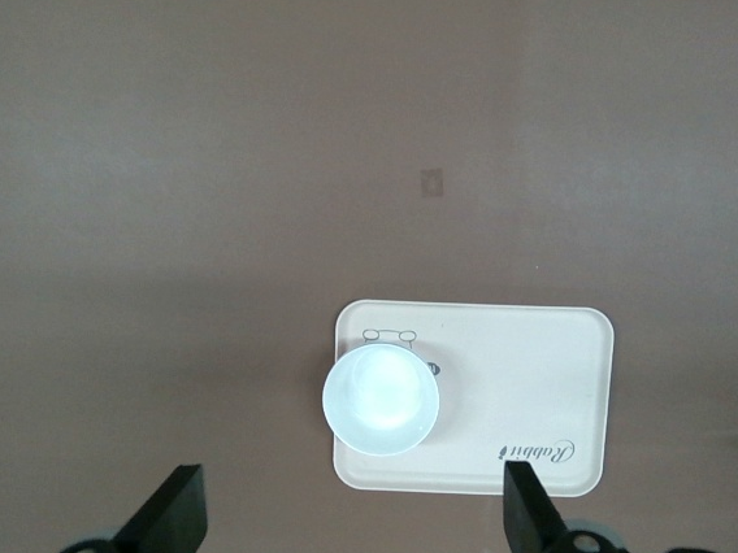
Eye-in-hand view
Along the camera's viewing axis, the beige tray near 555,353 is 55.2 cm out.
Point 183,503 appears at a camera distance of 13.6 cm.
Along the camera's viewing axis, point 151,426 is 59.2 cm out.
